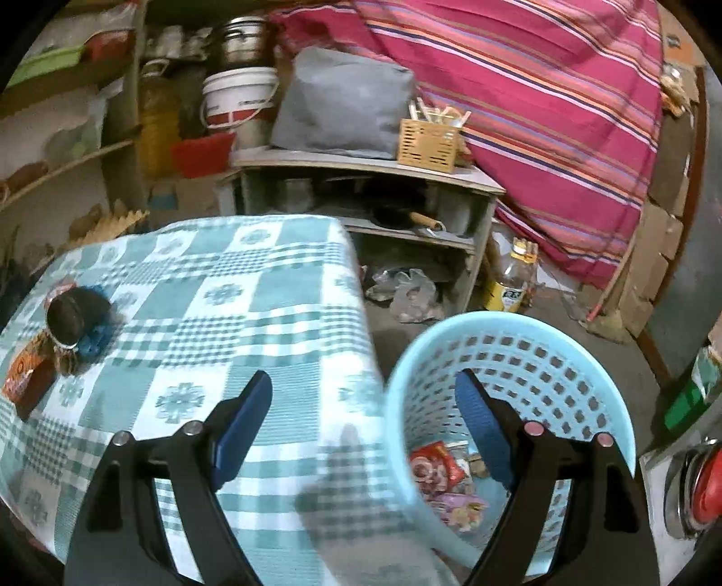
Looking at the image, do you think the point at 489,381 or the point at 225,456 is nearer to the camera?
the point at 225,456

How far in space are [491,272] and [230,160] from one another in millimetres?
1039

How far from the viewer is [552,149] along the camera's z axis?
31.00 inches

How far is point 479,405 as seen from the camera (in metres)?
0.09

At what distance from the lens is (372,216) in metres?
0.82

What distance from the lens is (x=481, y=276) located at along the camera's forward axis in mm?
1092

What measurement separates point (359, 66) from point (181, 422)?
2.877ft

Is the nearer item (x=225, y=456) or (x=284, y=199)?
(x=225, y=456)

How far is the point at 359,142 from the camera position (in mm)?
717

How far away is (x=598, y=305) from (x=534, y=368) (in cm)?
123.3

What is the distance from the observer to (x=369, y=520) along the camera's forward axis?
125mm

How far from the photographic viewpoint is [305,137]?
2.661 feet

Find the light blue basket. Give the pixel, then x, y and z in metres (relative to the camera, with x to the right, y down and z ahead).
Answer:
(541, 328), at (0.195, 0.036, 0.255)

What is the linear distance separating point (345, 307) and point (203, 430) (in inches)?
9.01

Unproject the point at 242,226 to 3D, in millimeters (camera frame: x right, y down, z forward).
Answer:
(-207, -121, 443)

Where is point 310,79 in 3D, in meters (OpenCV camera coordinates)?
(-0.154, -0.649, 0.633)

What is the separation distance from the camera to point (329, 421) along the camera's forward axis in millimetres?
182

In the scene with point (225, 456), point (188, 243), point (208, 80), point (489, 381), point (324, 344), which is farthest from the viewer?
point (208, 80)
